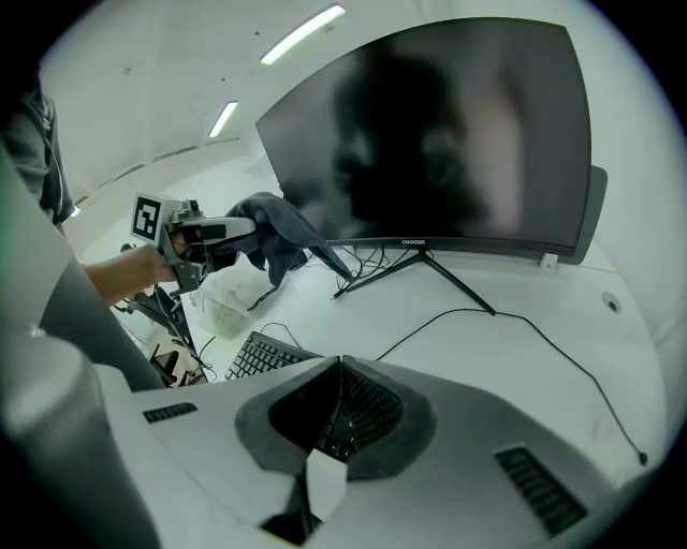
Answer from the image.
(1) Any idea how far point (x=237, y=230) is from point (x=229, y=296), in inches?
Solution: approx 11.5 inches
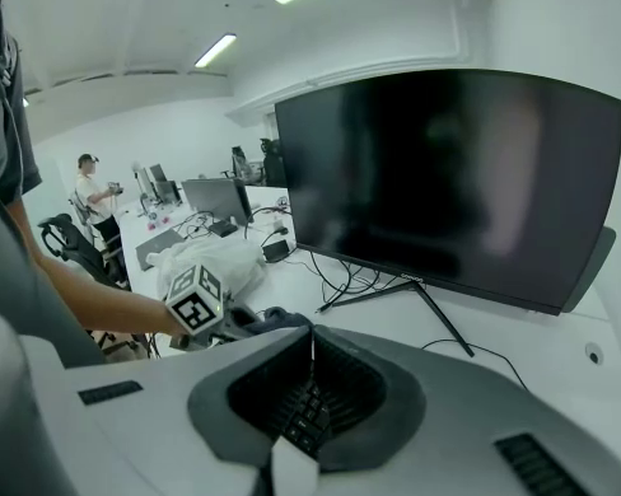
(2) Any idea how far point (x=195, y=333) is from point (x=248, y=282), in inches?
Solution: approx 11.4 inches
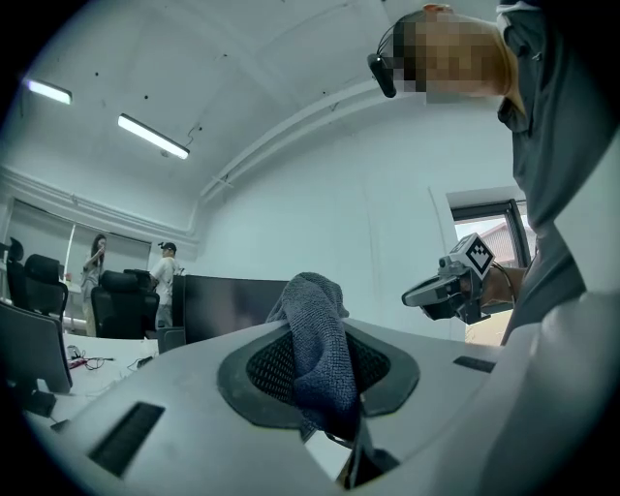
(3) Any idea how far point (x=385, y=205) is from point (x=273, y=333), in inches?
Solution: approx 49.1 inches
